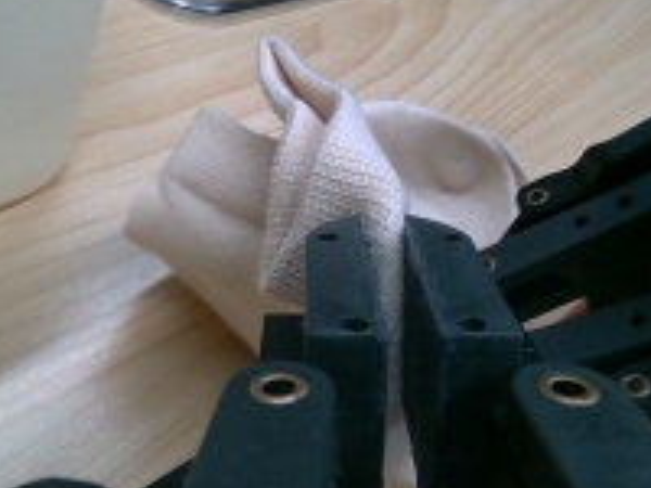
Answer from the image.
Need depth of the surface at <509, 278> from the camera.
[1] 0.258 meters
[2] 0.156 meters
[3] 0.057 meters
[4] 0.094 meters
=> [2]
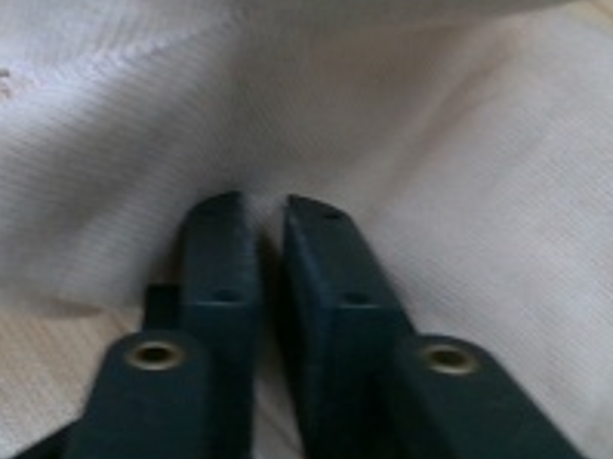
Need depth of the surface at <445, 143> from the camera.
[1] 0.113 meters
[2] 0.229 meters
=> [1]
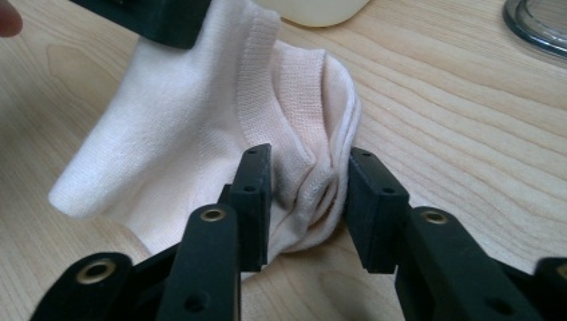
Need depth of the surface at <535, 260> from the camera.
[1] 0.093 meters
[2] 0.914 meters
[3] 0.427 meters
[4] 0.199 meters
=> [1]
